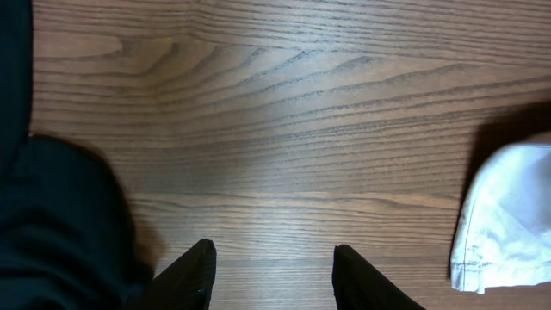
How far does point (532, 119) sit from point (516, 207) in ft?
0.285

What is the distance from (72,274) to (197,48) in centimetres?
20.7

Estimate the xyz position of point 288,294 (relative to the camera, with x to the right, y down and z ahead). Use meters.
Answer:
(0.013, 0.145, 0.291)

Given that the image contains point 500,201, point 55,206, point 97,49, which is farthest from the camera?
point 500,201

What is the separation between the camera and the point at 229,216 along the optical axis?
253 mm

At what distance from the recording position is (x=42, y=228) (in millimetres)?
220

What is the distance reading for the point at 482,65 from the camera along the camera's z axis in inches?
9.04

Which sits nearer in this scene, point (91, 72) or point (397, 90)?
point (91, 72)

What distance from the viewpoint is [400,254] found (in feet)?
0.945

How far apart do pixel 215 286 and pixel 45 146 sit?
19.1 centimetres

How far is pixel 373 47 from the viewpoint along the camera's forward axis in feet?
0.711

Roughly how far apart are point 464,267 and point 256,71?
11.58 inches

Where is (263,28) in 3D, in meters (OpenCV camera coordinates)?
(-0.009, -0.093, 0.204)

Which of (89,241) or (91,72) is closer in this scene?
(91,72)

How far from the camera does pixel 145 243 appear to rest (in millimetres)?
253

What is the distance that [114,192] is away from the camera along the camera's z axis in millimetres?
230

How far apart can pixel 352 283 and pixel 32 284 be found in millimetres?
275

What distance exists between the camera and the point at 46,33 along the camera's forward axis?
0.191 m

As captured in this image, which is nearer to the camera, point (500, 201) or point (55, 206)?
point (55, 206)

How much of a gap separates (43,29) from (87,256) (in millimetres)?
173

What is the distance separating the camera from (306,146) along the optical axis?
9.37 inches

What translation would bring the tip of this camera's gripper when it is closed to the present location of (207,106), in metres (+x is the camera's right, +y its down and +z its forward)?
(-0.053, -0.072, 0.124)

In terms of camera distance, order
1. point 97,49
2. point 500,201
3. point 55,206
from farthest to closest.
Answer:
point 500,201 > point 55,206 > point 97,49

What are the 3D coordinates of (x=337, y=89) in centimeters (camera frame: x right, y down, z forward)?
(4.9, -5.3, 22.5)

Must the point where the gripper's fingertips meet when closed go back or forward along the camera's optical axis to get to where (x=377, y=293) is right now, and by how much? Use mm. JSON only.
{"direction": "back", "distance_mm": 34}

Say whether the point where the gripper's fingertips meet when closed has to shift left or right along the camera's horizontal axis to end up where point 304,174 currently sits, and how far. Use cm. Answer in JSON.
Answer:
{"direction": "right", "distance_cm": 2.5}

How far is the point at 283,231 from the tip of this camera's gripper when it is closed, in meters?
0.173
